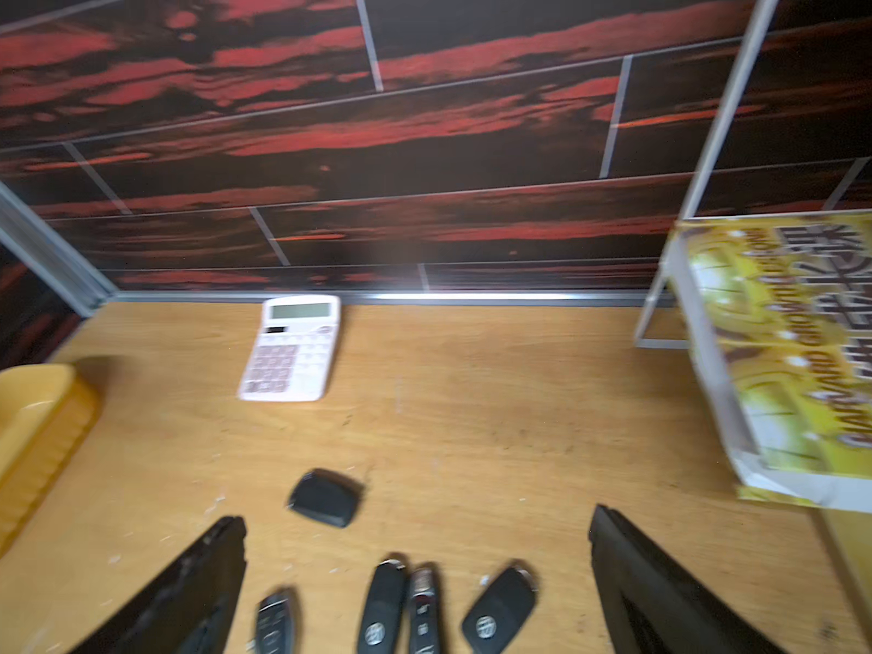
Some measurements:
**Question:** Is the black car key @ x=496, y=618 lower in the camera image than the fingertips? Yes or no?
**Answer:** yes

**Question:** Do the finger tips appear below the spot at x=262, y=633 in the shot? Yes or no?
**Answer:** no

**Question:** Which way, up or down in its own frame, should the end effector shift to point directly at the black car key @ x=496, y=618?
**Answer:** down

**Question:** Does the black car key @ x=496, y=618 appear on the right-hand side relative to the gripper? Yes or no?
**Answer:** yes

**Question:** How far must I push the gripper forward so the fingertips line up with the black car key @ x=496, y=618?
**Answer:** around 97 millimeters

